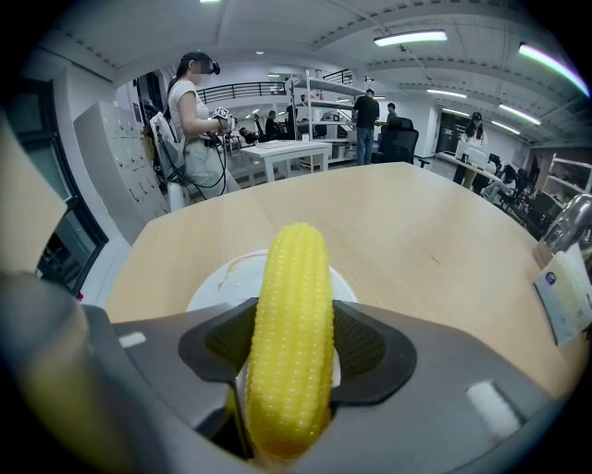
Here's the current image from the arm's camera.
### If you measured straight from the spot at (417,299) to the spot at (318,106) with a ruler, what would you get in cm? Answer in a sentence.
A straight line from the spot at (417,299) to the spot at (318,106) would be 358.4 cm long.

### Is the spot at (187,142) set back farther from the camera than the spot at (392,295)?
yes

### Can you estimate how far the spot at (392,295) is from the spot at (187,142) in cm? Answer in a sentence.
The spot at (392,295) lies at a distance from the spot at (187,142) of about 106.8 cm.

